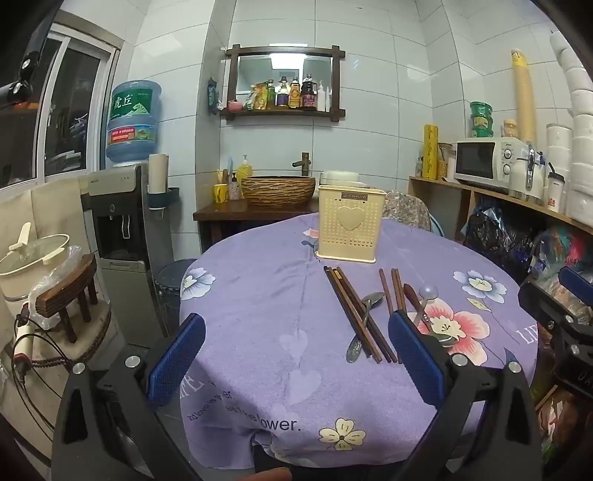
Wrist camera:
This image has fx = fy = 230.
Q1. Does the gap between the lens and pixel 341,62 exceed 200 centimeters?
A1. No.

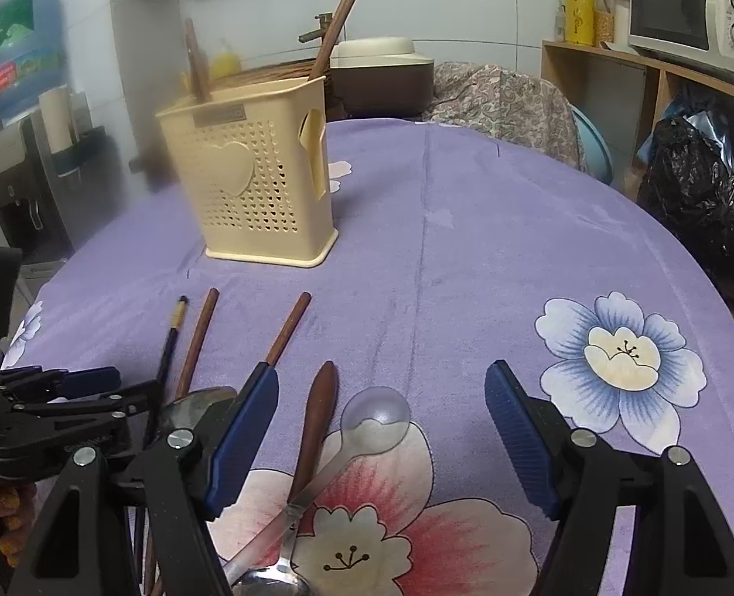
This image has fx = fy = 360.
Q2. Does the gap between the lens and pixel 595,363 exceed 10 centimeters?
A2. Yes.

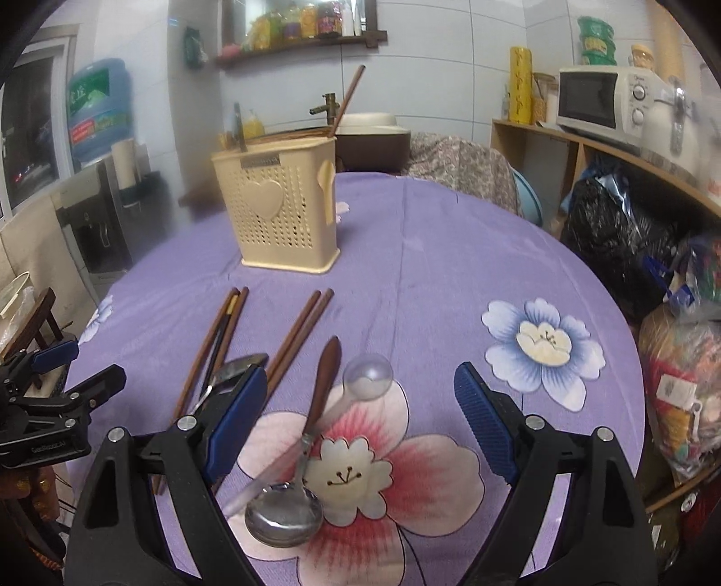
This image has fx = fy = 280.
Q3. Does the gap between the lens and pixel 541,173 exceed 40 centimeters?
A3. Yes.

